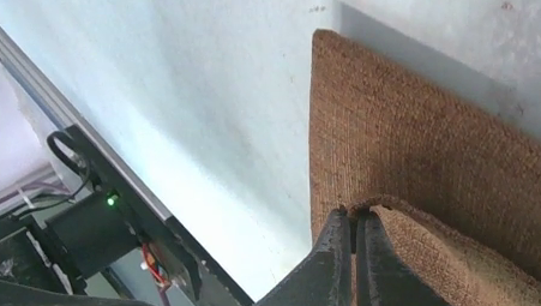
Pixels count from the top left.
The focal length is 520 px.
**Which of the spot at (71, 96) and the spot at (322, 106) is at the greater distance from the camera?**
spot at (71, 96)

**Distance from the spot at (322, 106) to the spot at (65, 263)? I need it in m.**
0.376

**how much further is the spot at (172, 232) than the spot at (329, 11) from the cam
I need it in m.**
0.292

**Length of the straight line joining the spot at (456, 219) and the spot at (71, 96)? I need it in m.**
0.417

